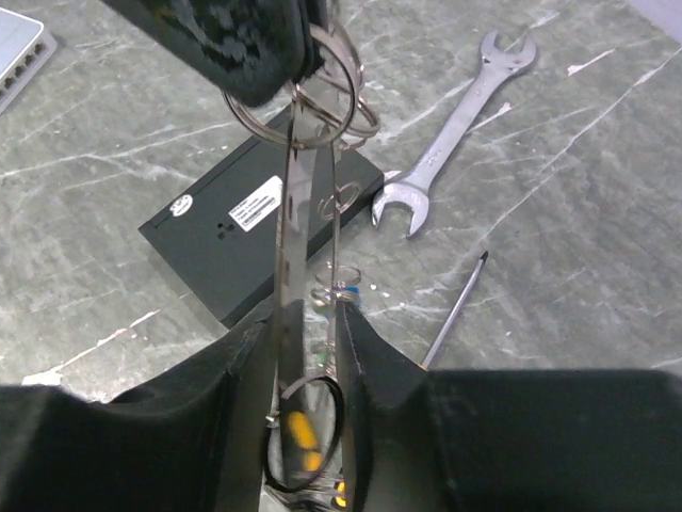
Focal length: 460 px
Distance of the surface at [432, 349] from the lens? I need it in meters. From where the picture was taken, the surface at [432, 349] is about 0.310 meters away.
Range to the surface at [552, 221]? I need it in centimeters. Seen from the camera, the surface at [552, 221] lies at a depth of 35.0 centimeters.
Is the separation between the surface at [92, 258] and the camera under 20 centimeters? No
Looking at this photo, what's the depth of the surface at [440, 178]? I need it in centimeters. The surface at [440, 178] appears at a camera distance of 36.7 centimeters.
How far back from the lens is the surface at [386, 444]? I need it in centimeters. The surface at [386, 444] has a depth from the camera of 4.7 centimeters.
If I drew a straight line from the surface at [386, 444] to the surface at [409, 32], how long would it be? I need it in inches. The distance from the surface at [386, 444] to the surface at [409, 32] is 17.4 inches.
